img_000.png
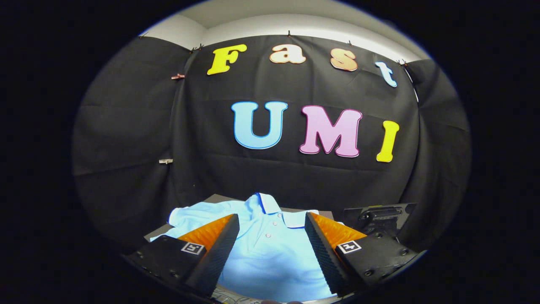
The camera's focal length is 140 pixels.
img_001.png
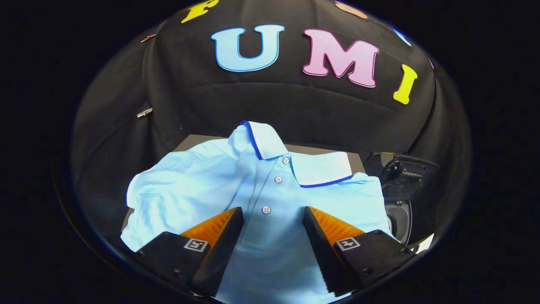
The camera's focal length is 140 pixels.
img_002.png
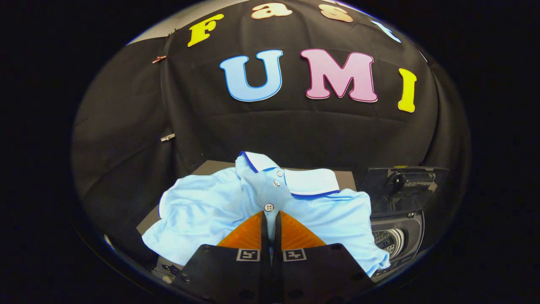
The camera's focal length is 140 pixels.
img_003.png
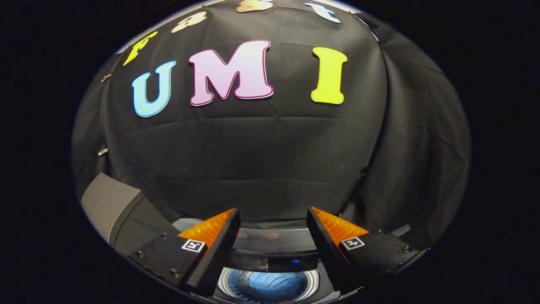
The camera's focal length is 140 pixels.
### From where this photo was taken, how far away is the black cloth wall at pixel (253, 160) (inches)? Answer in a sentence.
The black cloth wall at pixel (253, 160) sits about 23.4 in away.

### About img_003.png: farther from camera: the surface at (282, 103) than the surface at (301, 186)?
no

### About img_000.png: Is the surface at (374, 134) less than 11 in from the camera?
no

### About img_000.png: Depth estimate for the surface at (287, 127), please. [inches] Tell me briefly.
30.4 in from the camera.

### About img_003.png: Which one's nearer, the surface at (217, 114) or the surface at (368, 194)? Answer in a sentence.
The nearer one is the surface at (217, 114).

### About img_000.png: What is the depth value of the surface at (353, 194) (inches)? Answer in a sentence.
The surface at (353, 194) sits about 29.5 in away.

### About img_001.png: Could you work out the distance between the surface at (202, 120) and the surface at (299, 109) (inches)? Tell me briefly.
Roughly 23.4 in in a straight line.

